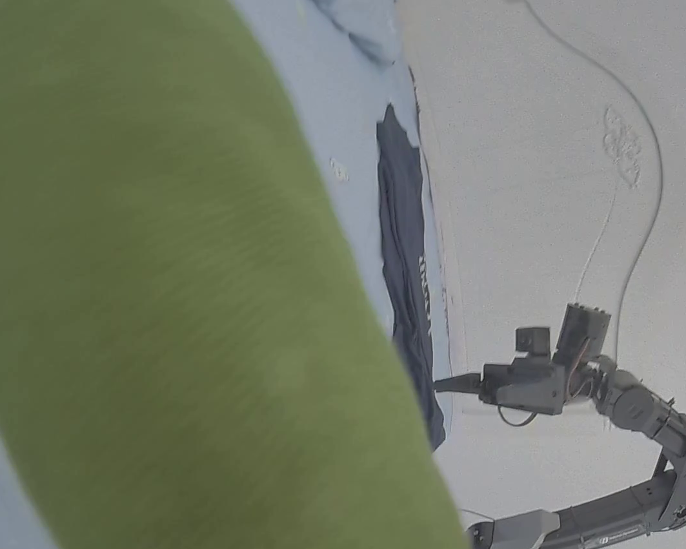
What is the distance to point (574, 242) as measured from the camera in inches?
31.13

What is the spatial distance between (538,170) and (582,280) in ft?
1.033

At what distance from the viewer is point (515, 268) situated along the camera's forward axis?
34.12 inches

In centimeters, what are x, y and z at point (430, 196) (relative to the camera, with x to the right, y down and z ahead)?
(25.5, -23.0, 96.8)

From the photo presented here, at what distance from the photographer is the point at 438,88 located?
3.311 ft

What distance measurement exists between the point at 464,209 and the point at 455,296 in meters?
0.250

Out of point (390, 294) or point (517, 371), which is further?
point (390, 294)

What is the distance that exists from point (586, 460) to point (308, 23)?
1.153 metres

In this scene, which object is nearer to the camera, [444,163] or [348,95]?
[348,95]

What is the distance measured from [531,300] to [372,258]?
1.795 ft

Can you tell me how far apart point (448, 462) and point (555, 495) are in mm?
325

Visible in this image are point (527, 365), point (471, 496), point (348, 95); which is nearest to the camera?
point (527, 365)

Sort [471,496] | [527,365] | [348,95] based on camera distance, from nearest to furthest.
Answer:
[527,365]
[348,95]
[471,496]

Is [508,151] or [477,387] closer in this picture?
[477,387]

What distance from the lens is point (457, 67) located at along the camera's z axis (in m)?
0.976

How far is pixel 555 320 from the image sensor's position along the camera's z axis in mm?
800

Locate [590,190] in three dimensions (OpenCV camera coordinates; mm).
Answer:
(651, -232, 772)

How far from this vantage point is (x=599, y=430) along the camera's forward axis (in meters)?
0.698

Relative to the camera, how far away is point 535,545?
35.4 cm

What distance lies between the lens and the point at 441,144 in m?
1.001

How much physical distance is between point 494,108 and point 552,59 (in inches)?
9.47

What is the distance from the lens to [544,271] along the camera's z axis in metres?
0.824

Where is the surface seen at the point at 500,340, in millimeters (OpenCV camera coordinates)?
(435, 173, 869)
